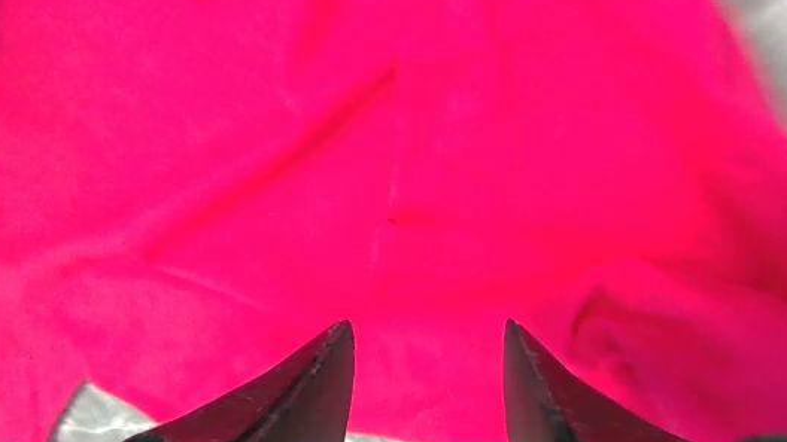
To reach the red cloth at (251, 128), the hand has to go left.
The depth of the red cloth is 9.4 in.
